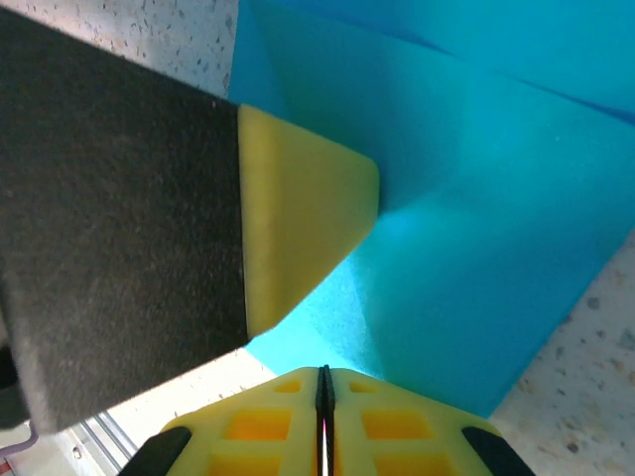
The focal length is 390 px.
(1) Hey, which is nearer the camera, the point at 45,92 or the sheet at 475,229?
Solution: The point at 45,92.
